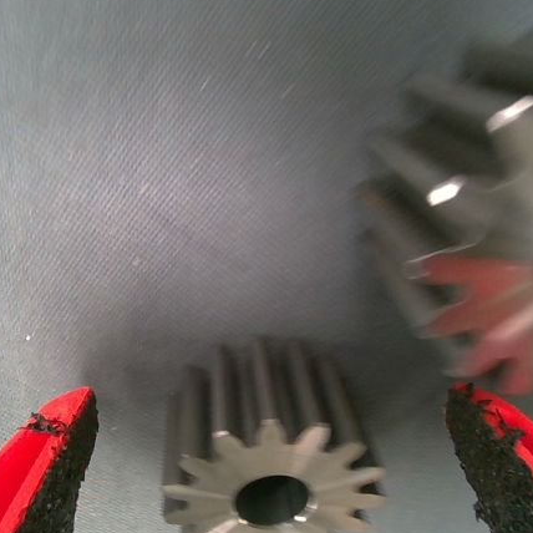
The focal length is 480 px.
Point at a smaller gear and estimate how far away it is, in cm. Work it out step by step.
Location: (270, 473)
Edge pixels: (167, 439), (379, 458)
Apparent size = √((379 − 167)² + (458 − 439)²) = 213 px
Physical size ≈ 4.1 cm
Depth = focal length × physical size / apparent size = 480 × 4.1 / 213 = 9.2 cm
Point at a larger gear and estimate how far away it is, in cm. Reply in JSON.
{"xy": [526, 231], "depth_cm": 6.1}
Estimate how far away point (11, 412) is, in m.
0.107
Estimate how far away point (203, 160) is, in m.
0.084
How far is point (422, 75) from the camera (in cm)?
7.8
